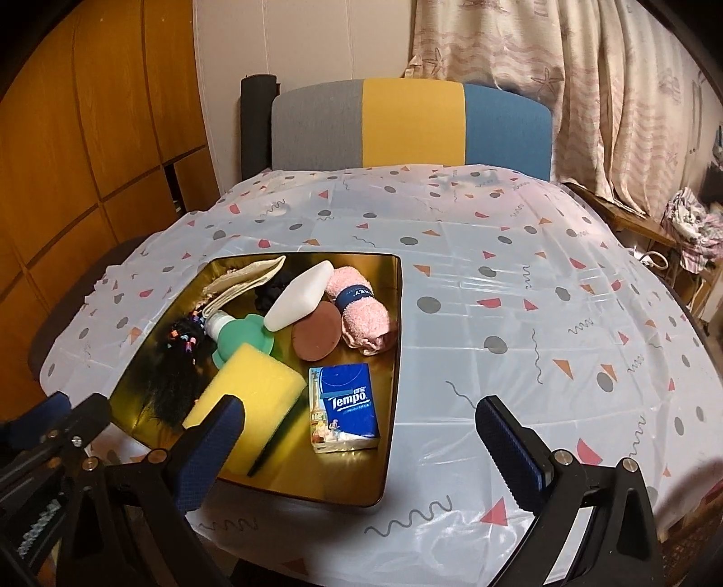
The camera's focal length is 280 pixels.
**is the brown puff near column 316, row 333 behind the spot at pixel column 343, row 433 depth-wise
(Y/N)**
Y

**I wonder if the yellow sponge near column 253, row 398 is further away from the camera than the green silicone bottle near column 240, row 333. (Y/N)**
N

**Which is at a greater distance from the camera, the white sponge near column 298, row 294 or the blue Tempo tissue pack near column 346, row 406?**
Farther: the white sponge

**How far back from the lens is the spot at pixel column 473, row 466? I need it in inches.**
Somewhere near 7.6 inches.

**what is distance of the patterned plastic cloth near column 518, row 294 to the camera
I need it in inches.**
It's 14.2 inches away.

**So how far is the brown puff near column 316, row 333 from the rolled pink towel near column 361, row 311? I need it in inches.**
About 2.0 inches apart.

